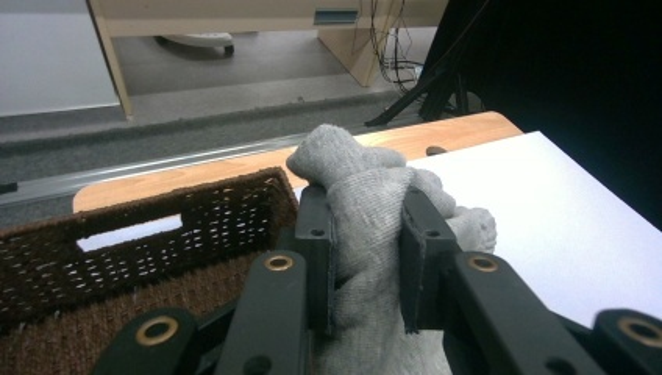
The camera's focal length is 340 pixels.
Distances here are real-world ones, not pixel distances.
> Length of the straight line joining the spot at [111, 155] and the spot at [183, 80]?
Approx. 0.55 metres.
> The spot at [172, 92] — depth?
Approx. 1.56 metres.
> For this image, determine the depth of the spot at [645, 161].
Approx. 1.02 metres.
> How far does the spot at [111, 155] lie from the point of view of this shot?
Approx. 1.26 metres.
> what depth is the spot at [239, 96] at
Approx. 1.63 metres.
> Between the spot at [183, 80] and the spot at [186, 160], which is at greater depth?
The spot at [183, 80].
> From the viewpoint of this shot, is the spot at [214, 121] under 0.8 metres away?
No.
